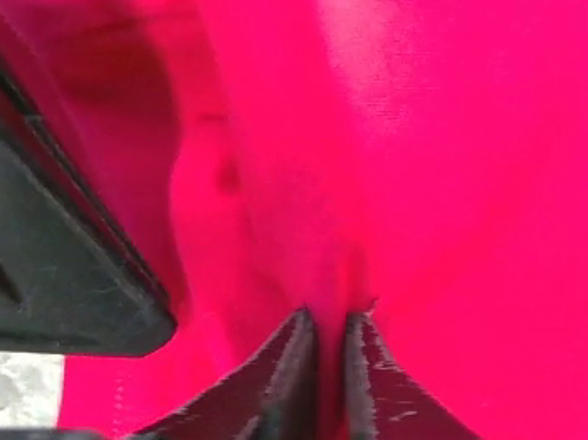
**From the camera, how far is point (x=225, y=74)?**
156 mm

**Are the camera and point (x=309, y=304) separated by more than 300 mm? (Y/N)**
N

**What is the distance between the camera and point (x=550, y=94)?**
149 mm

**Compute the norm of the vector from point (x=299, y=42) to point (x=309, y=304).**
60 mm

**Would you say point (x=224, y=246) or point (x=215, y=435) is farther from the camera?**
point (x=224, y=246)

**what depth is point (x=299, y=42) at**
152 mm

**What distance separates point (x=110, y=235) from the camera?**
139 mm

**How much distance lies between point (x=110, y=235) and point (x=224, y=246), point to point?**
33 mm

